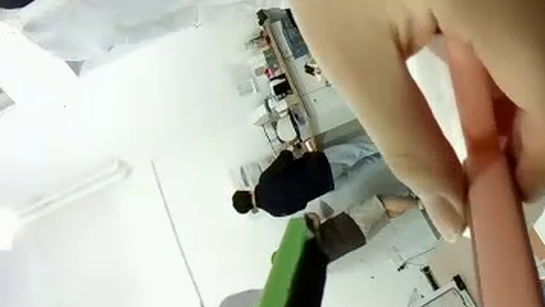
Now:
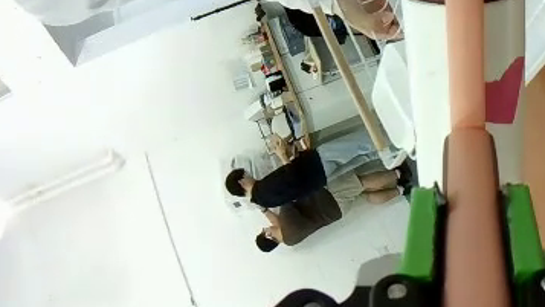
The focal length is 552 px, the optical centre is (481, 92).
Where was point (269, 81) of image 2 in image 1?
[273, 85]
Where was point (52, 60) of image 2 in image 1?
[55, 71]
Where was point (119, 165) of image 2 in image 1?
[125, 174]
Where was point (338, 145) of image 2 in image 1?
[344, 147]
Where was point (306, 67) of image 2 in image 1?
[309, 70]
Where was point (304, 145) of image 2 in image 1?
[310, 147]
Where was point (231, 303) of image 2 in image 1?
out of view
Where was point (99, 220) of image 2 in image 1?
[107, 229]
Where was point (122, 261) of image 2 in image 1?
[131, 270]
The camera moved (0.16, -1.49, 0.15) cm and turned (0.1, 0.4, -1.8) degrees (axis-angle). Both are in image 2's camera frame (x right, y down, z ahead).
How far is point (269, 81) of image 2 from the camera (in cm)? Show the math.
In image 1: (273, 85)
Lens distortion: too large to triangulate
Estimated depth ≈ 463.0 cm
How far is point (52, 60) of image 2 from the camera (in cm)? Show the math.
In image 1: (55, 71)
Lens distortion: too large to triangulate
Estimated depth ≈ 342.9 cm
